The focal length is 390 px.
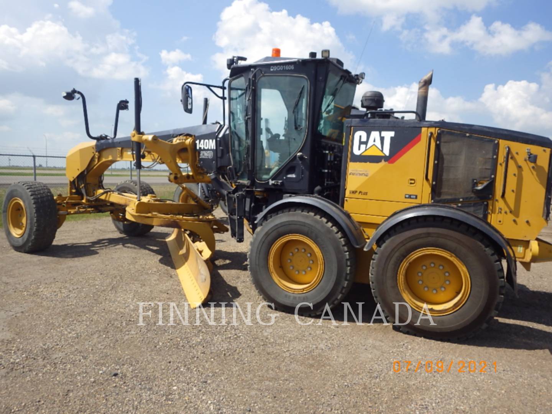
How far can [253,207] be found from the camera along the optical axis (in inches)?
203

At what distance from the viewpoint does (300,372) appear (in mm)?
3027

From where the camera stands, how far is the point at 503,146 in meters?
3.76

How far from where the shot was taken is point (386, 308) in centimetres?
374

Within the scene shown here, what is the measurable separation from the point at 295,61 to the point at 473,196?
2.40m

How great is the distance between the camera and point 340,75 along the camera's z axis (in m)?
4.88

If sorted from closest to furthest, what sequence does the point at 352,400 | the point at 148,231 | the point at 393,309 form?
the point at 352,400 → the point at 393,309 → the point at 148,231

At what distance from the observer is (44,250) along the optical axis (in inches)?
253

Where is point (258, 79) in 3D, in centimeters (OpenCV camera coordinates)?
(-20, -152, 469)

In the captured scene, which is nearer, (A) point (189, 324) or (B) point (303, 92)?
(A) point (189, 324)

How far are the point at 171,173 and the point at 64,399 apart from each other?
3.80 metres

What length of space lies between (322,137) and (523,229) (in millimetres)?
2295

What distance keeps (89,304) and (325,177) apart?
9.97ft

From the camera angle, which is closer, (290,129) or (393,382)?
(393,382)

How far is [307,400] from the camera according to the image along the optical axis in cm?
267

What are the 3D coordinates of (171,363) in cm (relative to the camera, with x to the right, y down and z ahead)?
(-82, 123, 309)

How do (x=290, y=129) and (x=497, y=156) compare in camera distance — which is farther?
(x=290, y=129)

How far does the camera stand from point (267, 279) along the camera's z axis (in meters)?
4.27

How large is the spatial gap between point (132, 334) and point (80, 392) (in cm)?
92

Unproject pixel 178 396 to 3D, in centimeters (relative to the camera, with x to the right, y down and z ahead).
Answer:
(-66, 128, 265)

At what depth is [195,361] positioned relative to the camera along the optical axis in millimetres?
3133

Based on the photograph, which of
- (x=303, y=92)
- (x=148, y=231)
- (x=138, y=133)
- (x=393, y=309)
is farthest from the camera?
(x=148, y=231)

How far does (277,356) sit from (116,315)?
70.2 inches
